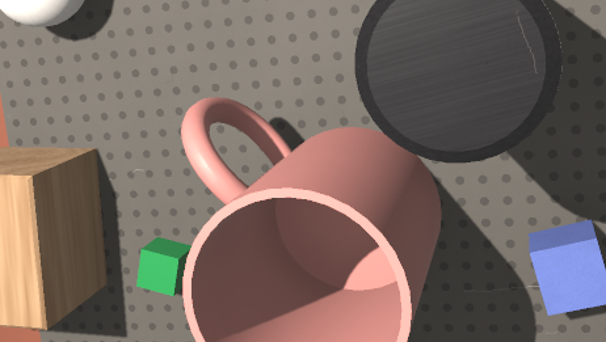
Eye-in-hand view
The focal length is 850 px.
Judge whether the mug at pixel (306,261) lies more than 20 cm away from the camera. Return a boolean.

true

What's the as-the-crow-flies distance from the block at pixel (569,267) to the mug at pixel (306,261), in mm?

112 mm

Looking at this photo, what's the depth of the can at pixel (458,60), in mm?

218 mm

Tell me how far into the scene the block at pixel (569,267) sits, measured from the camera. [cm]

33.2 cm

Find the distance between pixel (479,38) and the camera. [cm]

21.5 cm

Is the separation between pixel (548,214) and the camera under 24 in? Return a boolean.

true

